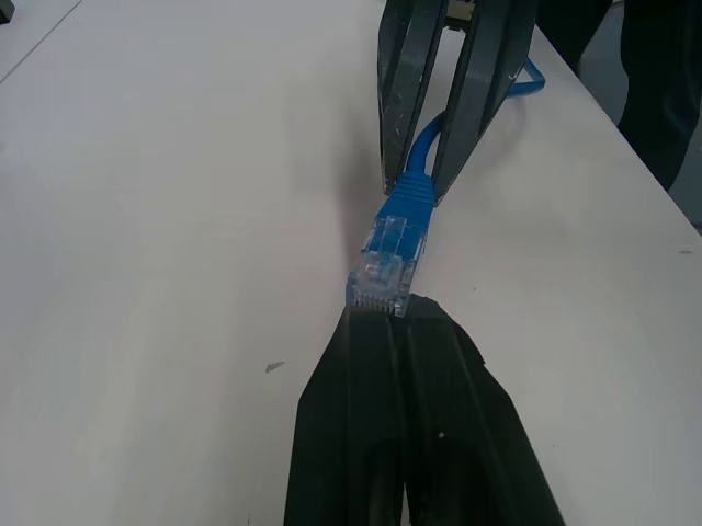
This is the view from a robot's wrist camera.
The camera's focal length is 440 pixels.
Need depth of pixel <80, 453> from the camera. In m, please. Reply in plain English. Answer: Around 0.136 meters.
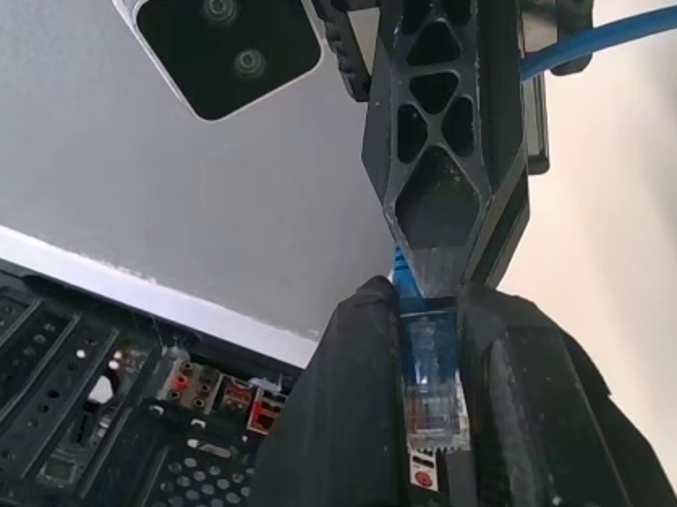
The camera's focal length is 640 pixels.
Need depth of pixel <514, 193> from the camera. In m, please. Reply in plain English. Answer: Around 0.111 meters.
